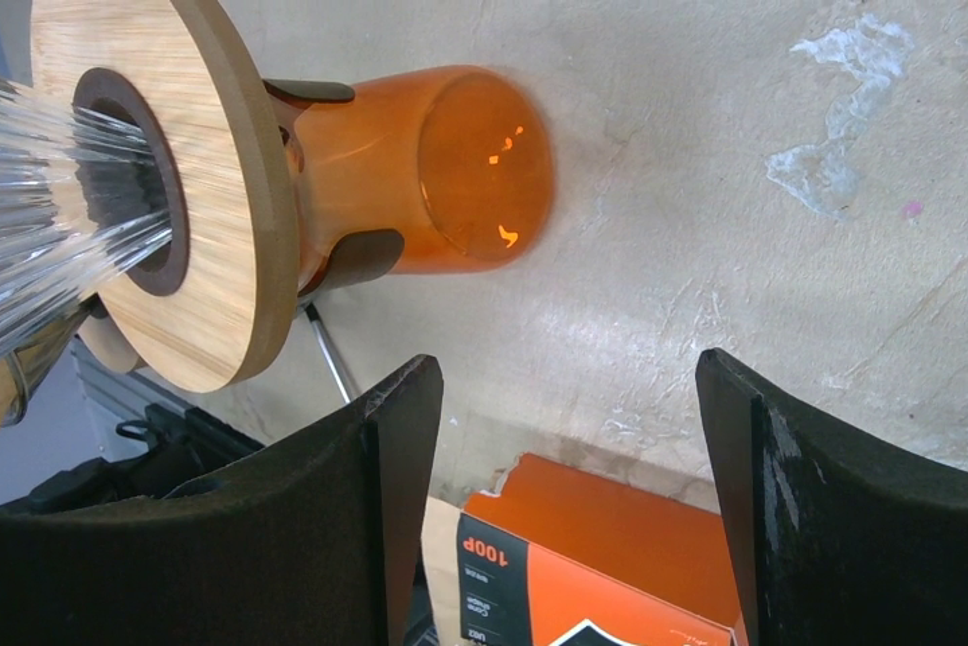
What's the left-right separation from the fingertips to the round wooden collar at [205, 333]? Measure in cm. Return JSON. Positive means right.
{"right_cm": -9.7}
